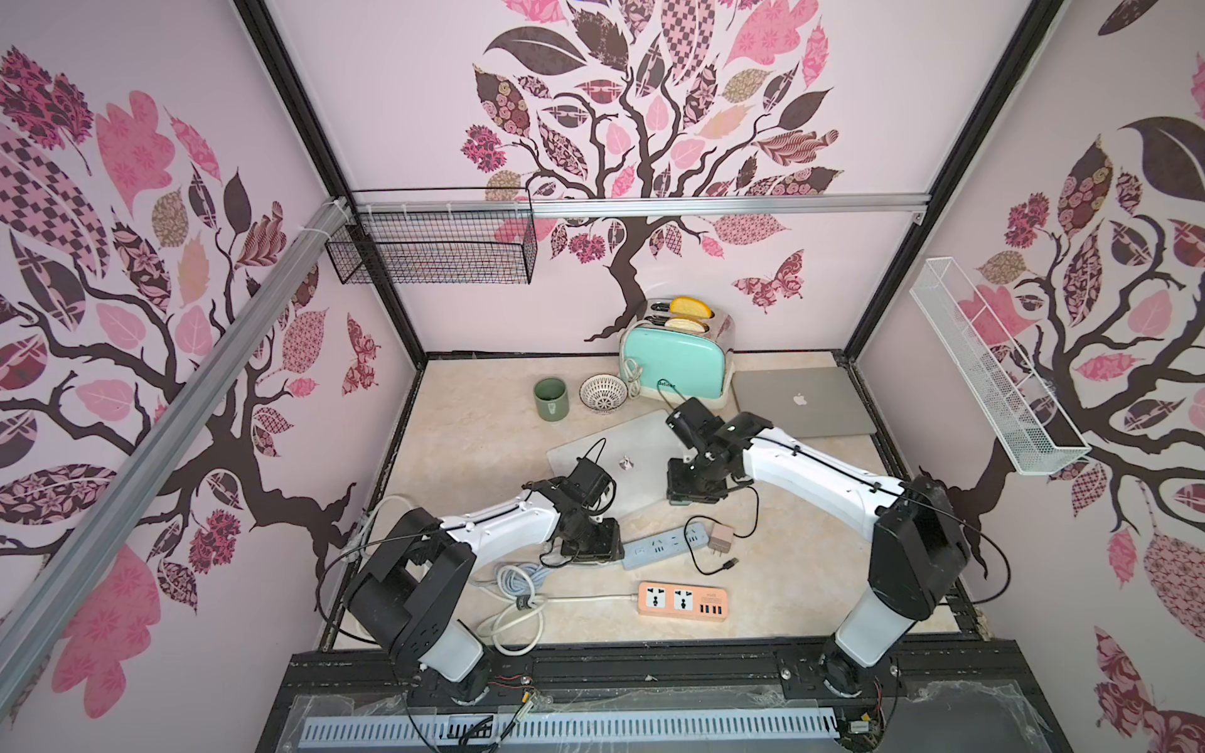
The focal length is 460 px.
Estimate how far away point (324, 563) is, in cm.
87.7
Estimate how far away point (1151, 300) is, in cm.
57.2
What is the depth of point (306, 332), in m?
0.831
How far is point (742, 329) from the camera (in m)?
1.205
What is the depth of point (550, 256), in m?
1.064
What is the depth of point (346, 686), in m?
0.764
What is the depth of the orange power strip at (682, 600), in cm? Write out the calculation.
Edges: (637, 596), (728, 604)
Real size ≈ 16.2 cm
Size in the image = sqrt((728 - 637)^2 + (604 - 596)^2) = 91 px
Distance = focal length * real size / size in the image = 460 * 16.2 / 91 = 81.9 cm
